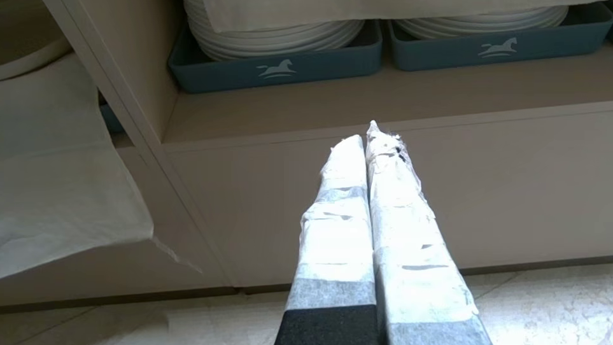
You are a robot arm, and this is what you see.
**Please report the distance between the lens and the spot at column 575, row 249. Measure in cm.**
Looks like 67.0 cm.

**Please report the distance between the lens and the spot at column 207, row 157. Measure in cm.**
Looks like 49.0 cm.

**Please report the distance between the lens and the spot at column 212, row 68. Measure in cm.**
Looks like 50.3 cm.

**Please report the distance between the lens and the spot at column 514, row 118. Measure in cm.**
Looks like 44.5 cm.

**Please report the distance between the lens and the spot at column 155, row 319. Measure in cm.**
Looks like 77.4 cm.

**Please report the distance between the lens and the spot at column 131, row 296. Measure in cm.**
Looks like 79.0 cm.

